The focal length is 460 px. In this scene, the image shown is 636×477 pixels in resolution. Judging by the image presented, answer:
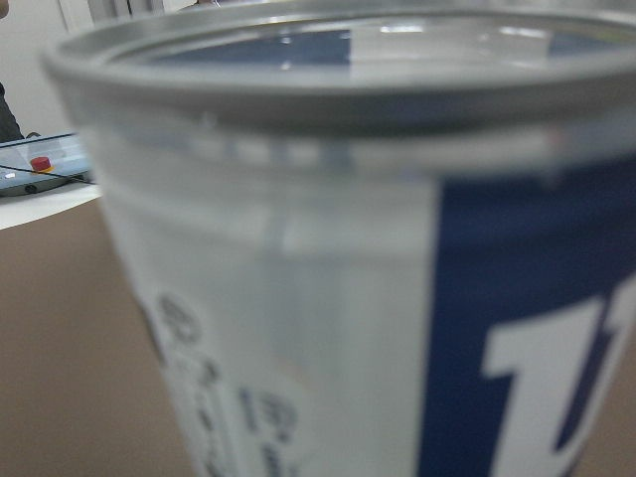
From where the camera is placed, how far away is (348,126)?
0.145 meters

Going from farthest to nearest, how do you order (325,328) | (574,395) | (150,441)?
1. (150,441)
2. (574,395)
3. (325,328)

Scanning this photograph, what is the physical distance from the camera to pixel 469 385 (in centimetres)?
12.9

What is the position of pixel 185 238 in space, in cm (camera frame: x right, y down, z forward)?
(-4.0, 0.0, 14.0)

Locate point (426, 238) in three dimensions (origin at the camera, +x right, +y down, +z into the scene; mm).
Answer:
(30, 0, 127)

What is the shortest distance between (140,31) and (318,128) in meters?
0.148

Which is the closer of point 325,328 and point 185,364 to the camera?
point 325,328

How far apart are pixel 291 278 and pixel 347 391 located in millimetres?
32

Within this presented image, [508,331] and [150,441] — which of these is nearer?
[508,331]

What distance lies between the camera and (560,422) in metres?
0.146

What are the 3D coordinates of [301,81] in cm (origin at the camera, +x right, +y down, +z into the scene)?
(-0.5, -5.0, 14.5)

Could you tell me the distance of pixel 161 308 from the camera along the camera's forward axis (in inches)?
6.35

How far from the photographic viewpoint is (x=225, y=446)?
141 millimetres

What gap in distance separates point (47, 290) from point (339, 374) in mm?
337

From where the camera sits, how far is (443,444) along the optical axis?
0.411ft

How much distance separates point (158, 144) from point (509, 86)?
125 millimetres

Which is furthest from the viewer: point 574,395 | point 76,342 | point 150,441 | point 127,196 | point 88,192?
point 88,192

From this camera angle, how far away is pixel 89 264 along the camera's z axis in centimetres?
39.9

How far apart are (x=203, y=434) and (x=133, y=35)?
0.195 meters

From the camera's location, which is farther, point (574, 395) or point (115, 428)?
point (115, 428)

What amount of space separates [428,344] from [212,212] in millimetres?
72

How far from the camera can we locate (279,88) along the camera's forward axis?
144 mm

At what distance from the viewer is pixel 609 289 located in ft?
0.541
